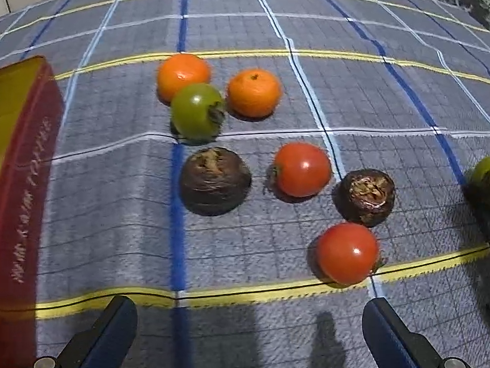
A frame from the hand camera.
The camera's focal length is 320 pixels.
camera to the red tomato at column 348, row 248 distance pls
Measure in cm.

It's 14.2 cm away.

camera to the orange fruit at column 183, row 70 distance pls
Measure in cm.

It's 20.4 cm away.

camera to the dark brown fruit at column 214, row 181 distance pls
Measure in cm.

It's 16.1 cm away.

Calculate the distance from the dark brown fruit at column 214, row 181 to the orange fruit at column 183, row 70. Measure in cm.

Roughly 9.9 cm in a straight line.

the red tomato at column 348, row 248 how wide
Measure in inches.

1.2 in, roughly.

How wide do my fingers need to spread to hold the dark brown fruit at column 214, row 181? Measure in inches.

Best guess: 1.5 in.

